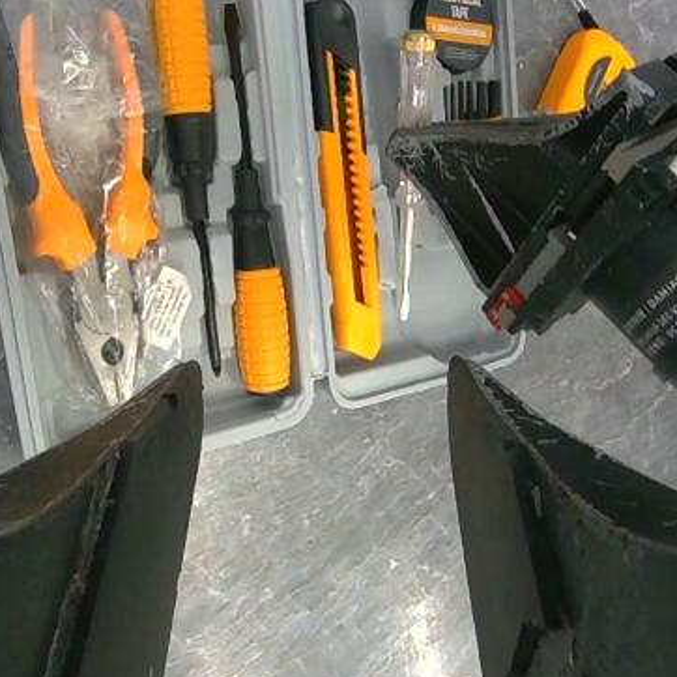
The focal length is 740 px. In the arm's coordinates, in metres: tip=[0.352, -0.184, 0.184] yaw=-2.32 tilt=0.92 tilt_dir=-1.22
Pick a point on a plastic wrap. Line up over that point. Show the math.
Plastic wrap: pixel (103, 287)
Where the gripper would land: (126, 311)
Error right in the picture ≈ -0.008 m
Error up in the picture ≈ 0.010 m
Picture right, in the arm's axes = (cos(yaw), sin(yaw)) = (cos(-2.32), sin(-2.32)) = (-0.681, -0.732)
Picture up, in the arm's axes = (-sin(yaw), cos(yaw)) = (0.732, -0.681)
Move = error right × picture right + error up × picture up = -0.008 × (-0.681, -0.732) + 0.010 × (0.732, -0.681) = (0.013, -0.001) m
Target = tip + move = (0.352, -0.184) + (0.013, -0.001) = (0.365, -0.185) m
Length of the move = √(0.013² + (-0.001)²) = 0.013 m
Lined up to begin with (within 0.02 m)? 0.013 < 0.02, so yes
